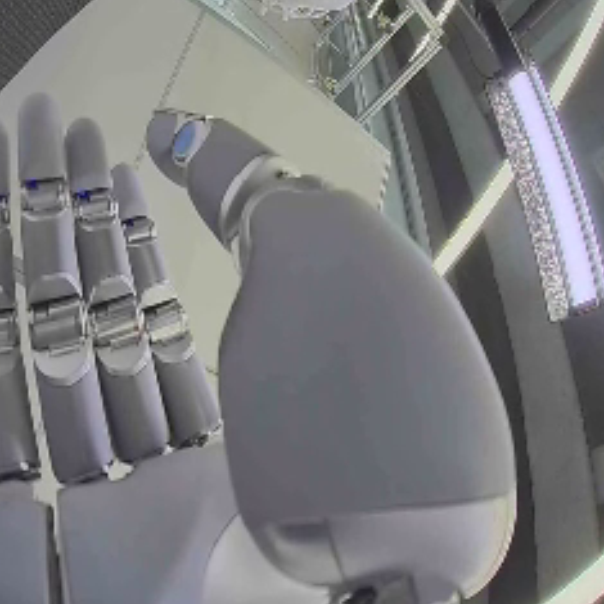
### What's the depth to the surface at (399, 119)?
2.413 m

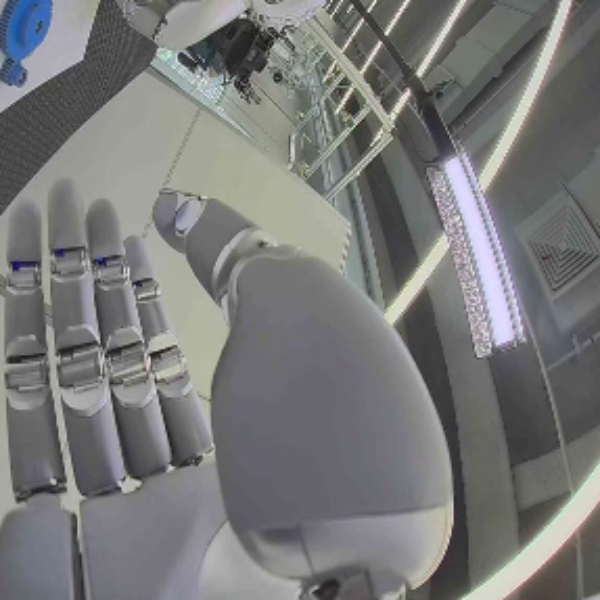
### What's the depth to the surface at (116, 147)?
0.959 m

